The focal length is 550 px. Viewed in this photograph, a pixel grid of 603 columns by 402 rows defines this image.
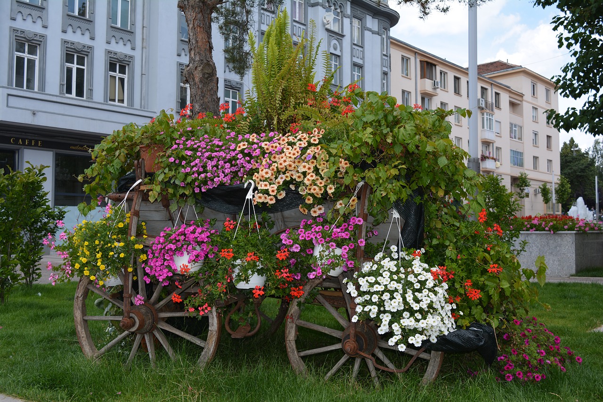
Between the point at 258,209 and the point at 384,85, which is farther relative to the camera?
the point at 384,85

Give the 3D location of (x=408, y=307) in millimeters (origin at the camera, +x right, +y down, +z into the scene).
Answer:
(616, 614, 3150)

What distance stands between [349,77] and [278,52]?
24.5 m

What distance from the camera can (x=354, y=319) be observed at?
10.9ft

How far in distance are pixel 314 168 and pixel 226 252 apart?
2.55ft

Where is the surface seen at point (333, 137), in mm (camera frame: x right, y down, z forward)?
(211, -418, 3617)

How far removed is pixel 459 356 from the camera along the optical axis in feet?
13.3

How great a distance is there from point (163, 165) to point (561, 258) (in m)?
10.1

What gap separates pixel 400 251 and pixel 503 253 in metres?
0.76

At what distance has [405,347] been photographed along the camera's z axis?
3104mm

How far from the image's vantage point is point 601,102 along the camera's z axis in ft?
27.5

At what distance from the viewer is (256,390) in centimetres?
341

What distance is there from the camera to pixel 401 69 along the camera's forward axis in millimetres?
35656

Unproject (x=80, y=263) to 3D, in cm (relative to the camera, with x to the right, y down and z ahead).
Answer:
(-156, 44, 386)

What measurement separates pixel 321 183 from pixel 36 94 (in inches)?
595

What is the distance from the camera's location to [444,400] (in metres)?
3.14

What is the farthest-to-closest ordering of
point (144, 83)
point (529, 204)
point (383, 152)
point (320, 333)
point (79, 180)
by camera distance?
point (529, 204) > point (144, 83) > point (320, 333) > point (79, 180) > point (383, 152)

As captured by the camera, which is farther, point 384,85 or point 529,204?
point 529,204

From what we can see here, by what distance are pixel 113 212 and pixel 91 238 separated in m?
0.31

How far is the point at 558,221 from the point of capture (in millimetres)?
11555

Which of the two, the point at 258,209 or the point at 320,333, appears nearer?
the point at 258,209

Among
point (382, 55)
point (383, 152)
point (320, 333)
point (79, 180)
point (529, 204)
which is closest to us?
point (383, 152)

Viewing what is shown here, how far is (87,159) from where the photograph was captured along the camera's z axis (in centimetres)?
1788
